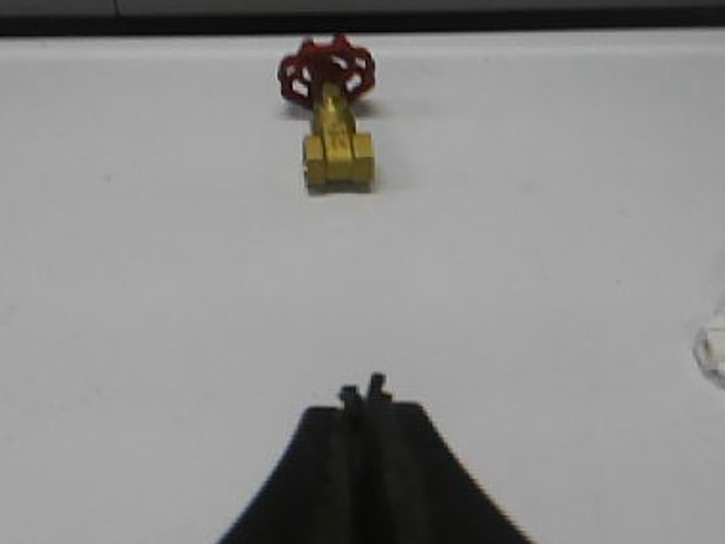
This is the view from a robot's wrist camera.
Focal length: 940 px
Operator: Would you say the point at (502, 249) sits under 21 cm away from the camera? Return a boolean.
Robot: False
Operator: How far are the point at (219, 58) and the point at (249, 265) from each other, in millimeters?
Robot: 159 mm
